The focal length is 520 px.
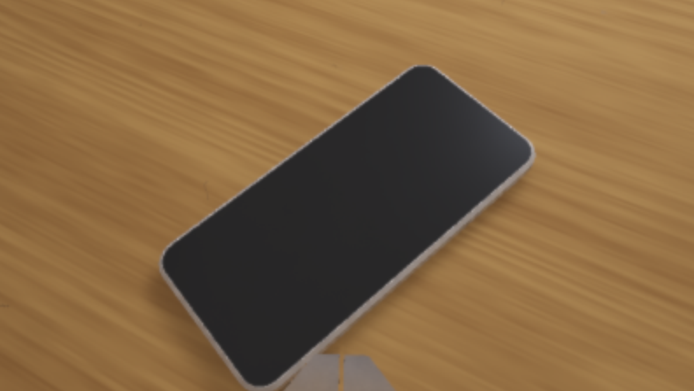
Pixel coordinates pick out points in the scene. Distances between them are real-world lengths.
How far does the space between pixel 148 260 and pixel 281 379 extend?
0.258 feet

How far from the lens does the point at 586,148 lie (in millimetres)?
231

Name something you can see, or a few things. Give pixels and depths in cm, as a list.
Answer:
- phone [340, 225]: 21.2 cm

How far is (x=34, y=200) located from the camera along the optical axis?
0.237m

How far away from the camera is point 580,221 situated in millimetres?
215

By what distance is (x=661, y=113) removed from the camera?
23.8cm

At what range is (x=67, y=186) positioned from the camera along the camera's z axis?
0.239 meters

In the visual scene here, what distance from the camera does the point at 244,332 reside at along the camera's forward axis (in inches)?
7.64

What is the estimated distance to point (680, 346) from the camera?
19.0 cm

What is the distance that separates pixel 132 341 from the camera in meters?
0.204

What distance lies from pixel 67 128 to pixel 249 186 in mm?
103

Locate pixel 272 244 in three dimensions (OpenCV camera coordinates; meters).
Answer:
(-0.030, 0.020, 0.210)

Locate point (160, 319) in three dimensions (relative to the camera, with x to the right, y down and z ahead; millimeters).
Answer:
(-74, 49, 207)
